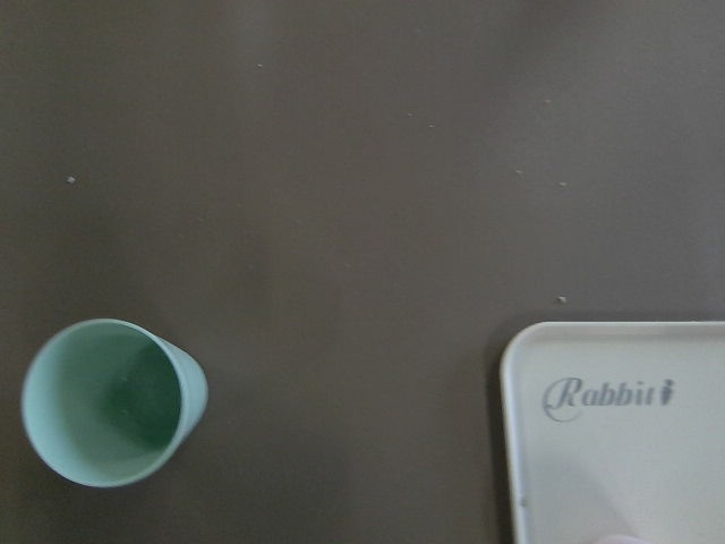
What's the range from the camera to the point at [307, 110], in millimeters? Answer in JSON.

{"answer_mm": 363}

What depth does the camera see the point at [335, 17] at, in millimeters? Answer in JSON.

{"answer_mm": 375}

Let me know the depth of the point at [699, 143]. Answer in millimeters. Answer in JSON.

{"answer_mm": 381}

Distance from the point at [335, 17] to the point at [307, 110], in millimeters? Answer in JSON.

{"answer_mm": 74}

So how far away from us is the point at [258, 203] in this picture, in millimeters? Answer in JSON.

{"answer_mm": 350}

